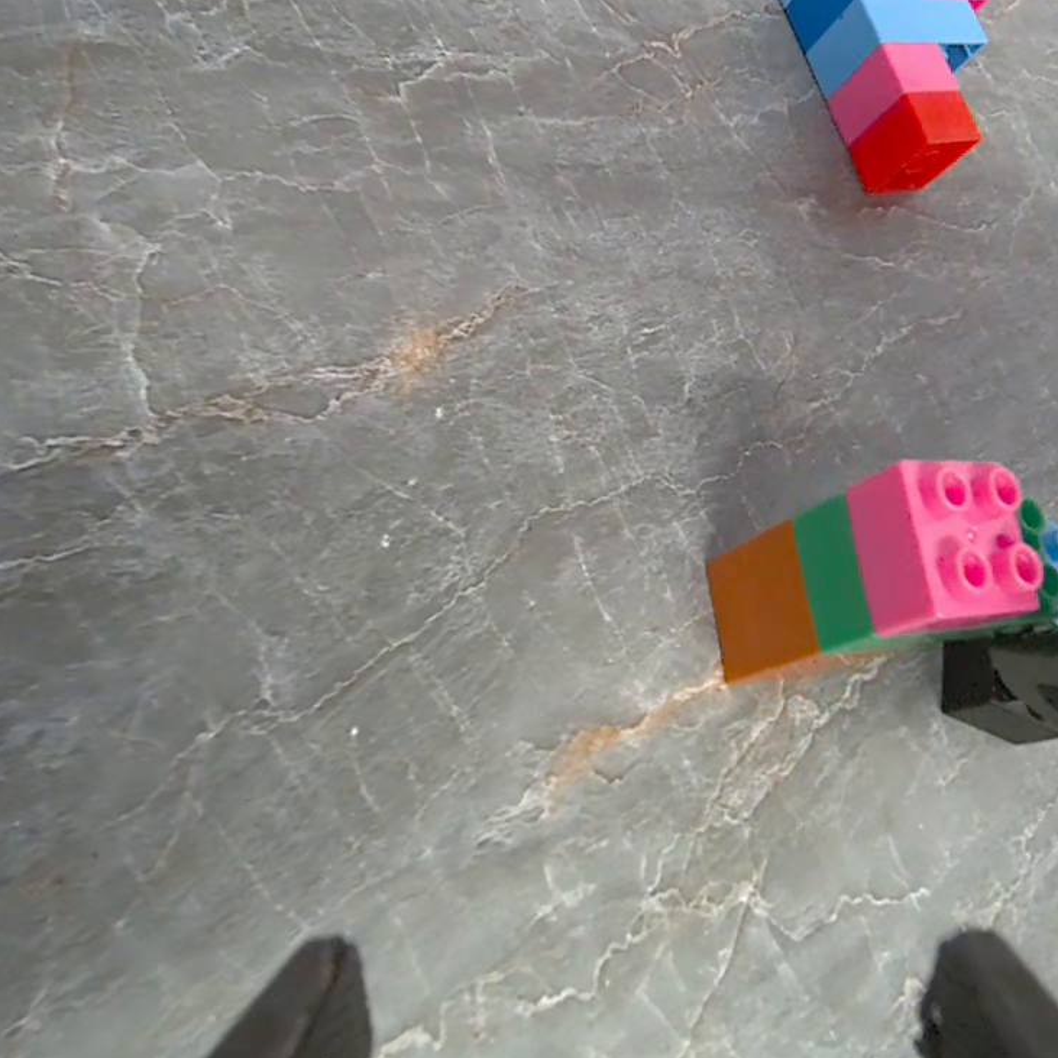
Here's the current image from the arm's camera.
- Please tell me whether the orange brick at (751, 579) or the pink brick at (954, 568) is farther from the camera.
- The orange brick
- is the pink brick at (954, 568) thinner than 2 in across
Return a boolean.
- True
